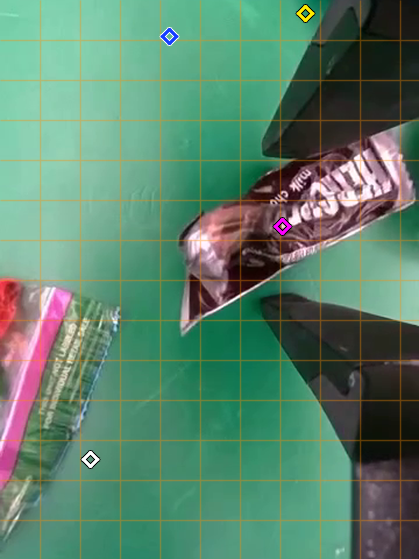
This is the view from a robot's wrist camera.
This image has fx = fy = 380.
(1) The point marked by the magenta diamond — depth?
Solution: From where the picture was taken, the point marked by the magenta diamond is about 101 mm away.
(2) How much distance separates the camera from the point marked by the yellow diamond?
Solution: The camera is separated from the point marked by the yellow diamond by 126 mm.
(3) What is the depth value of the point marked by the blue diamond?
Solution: The point marked by the blue diamond is at a depth of 114 mm.
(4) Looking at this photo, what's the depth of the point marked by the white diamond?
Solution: Along the camera's viewing axis, the point marked by the white diamond is 94 mm out.
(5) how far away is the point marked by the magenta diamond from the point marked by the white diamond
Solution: The direct distance between the point marked by the white diamond and the point marked by the magenta diamond works out to 77 mm.
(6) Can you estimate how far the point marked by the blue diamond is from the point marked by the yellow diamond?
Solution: The point marked by the blue diamond lies at a distance from the point marked by the yellow diamond of about 49 mm.
